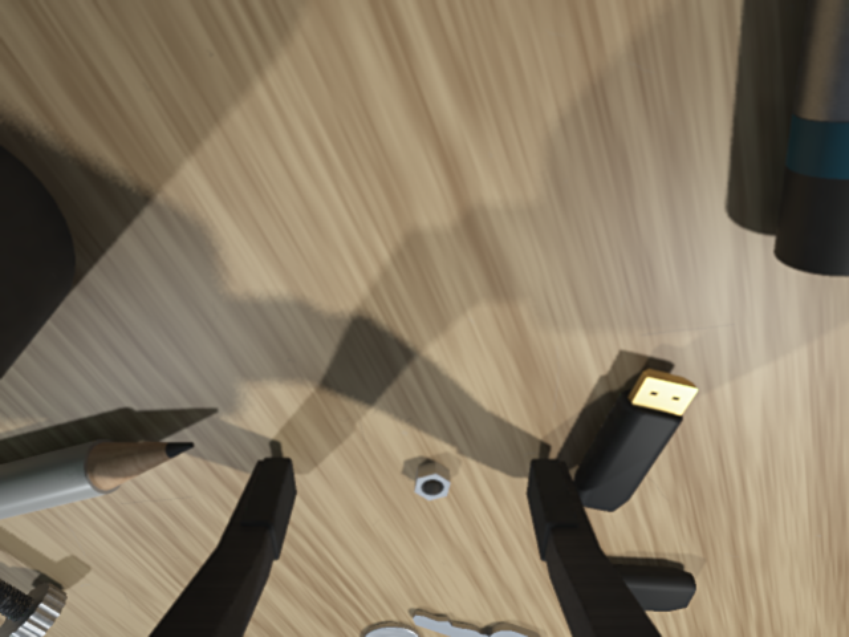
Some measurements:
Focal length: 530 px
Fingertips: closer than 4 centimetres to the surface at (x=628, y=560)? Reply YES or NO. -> NO.
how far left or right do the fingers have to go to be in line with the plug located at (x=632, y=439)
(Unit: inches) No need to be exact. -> 2 inches right.
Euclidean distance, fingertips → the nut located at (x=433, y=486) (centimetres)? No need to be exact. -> 1 centimetre.
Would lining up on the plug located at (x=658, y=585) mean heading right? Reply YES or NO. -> YES.
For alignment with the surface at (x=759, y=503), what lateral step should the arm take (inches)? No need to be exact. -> 4 inches right.
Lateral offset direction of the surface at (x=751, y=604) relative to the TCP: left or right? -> Right.
